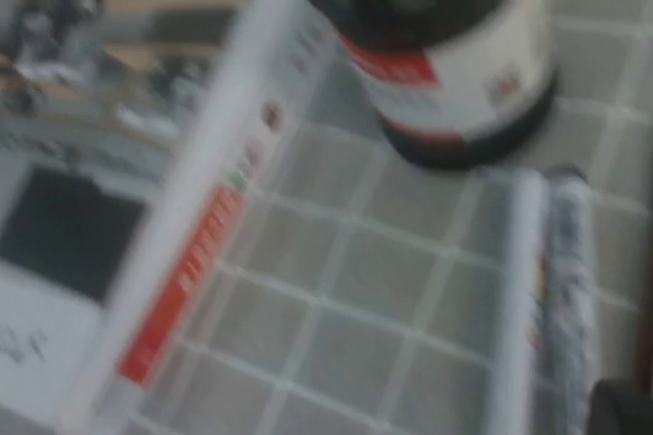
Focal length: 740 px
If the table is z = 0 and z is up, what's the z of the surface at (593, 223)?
0.0 cm.

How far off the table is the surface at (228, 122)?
2.9 cm.

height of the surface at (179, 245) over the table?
2.3 cm.

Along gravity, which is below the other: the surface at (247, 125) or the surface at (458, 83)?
The surface at (247, 125).

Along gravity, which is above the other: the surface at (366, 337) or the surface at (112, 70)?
The surface at (112, 70).

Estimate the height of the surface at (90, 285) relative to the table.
3.5 cm.

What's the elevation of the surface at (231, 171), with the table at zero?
1.7 cm.

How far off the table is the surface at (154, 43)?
3.6 cm.

